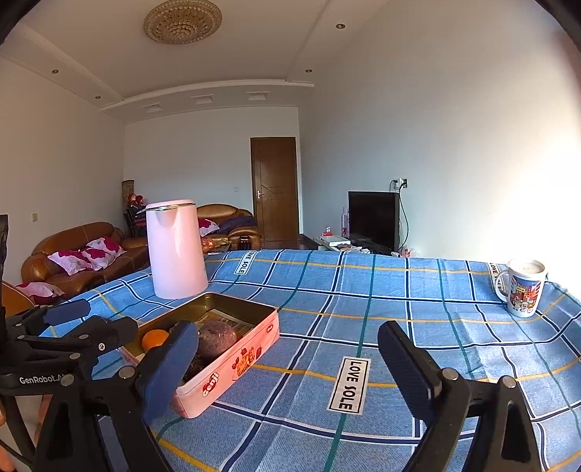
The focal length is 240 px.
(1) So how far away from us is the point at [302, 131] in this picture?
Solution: 422.1 cm
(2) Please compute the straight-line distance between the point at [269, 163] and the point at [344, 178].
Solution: 214.7 cm
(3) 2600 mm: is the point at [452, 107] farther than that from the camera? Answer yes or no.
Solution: no
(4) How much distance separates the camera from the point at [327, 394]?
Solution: 21.5 cm
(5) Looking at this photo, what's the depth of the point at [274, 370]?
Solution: 26.0 cm
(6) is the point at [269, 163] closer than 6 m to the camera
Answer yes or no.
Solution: yes
